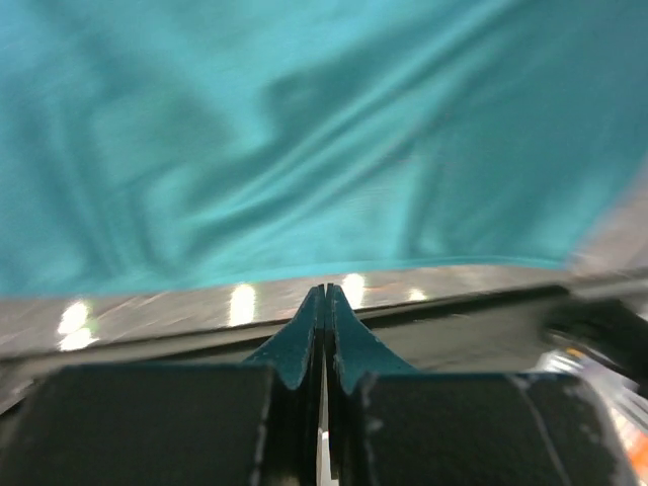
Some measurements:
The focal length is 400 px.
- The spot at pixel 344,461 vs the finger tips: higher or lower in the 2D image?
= lower
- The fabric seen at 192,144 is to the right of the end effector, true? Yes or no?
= no
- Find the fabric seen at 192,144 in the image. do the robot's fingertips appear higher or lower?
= lower
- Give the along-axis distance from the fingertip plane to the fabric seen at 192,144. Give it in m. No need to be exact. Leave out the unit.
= 0.08
